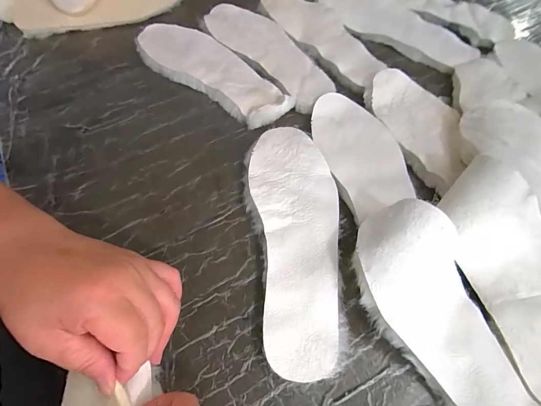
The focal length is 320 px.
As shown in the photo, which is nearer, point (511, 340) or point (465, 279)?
point (511, 340)

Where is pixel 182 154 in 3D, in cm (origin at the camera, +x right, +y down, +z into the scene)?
(-11.2, -6.1, 40.3)

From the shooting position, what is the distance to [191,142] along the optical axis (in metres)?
0.413

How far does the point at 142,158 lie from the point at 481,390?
0.410 m

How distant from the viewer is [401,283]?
0.258m

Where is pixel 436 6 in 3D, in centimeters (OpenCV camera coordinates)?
(27.7, -32.8, 53.0)

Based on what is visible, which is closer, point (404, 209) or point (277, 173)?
point (404, 209)

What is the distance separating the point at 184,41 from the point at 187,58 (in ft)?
0.133

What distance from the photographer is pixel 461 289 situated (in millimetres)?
290

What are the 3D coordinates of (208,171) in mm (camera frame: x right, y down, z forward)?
(-76, -38, 386)

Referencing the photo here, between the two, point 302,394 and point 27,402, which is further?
point 302,394

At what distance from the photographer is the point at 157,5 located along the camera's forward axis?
0.569m

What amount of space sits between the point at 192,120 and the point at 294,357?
320 millimetres

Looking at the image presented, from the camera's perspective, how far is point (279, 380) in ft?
0.885

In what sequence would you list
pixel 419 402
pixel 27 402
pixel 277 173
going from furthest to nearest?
pixel 277 173 → pixel 419 402 → pixel 27 402

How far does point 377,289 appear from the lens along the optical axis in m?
0.259

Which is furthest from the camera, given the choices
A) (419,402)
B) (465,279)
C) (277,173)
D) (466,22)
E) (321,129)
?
(466,22)

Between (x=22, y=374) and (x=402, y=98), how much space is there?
467 mm

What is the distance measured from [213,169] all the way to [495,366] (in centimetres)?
33.3

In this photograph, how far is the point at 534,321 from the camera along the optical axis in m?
0.272

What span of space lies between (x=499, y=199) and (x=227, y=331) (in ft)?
0.899

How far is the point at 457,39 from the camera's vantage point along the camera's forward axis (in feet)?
1.616

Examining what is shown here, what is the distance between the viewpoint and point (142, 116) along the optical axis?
43.8 cm
